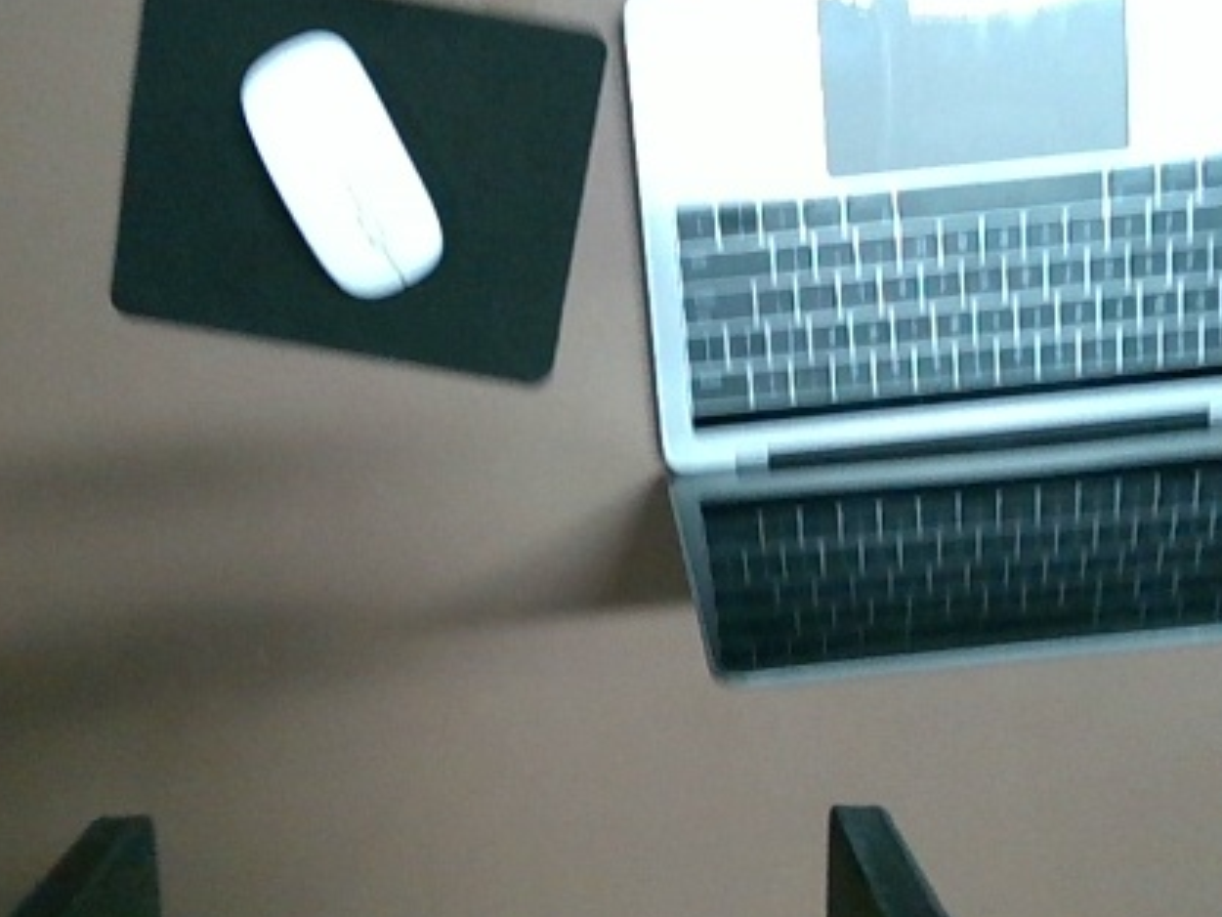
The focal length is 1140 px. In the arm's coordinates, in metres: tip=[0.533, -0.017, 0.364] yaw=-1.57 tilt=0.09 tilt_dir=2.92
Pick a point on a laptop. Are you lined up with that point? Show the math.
Laptop: pixel (974, 191)
Going straight down, the gripper lands at: (565, 400)
Error right in the image: about 0.184 m
Error up in the image: about 0.092 m
Image right, in the arm's axes = (cos(yaw), sin(yaw)) = (cos(-1.57), sin(-1.57)) = (0.001, -1.000)
Image up, in the arm's axes = (-sin(yaw), cos(yaw)) = (1.000, 0.001)
Move = error right * image right + error up * image up = 0.184 * (0.001, -1.000) + 0.092 * (1.000, 0.001) = (0.092, -0.184) m
New position = tip + move = (0.533, -0.017) + (0.092, -0.184) = (0.625, -0.201) m
Distance to move = sqrt(0.092^2 + (-0.184)^2) = 0.206 m
Lined up (within 0.02 m)? 0.206 >= 0.02, so no
